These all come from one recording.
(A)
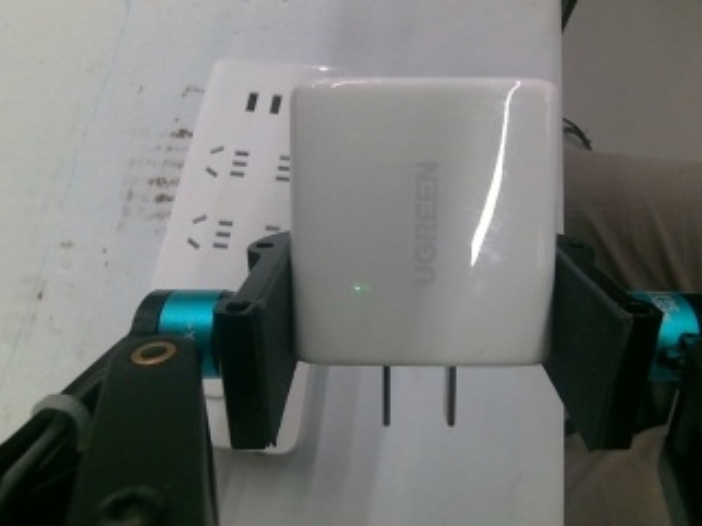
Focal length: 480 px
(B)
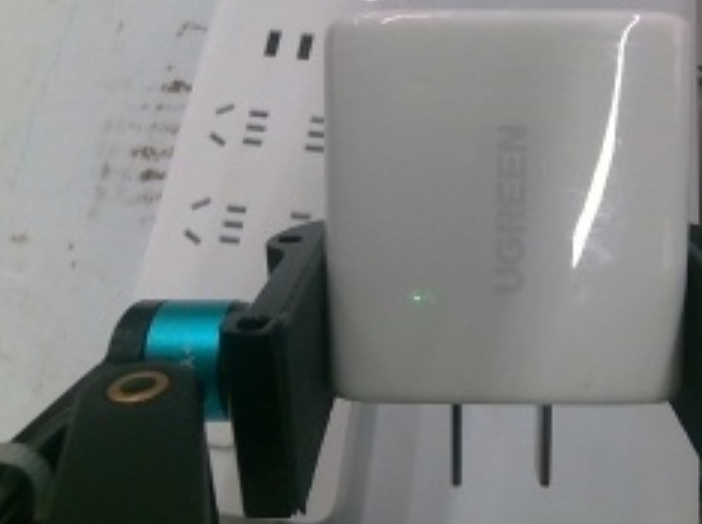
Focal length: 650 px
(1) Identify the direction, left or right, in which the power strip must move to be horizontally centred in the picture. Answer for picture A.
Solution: right
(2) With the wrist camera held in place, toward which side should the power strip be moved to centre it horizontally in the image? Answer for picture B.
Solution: right
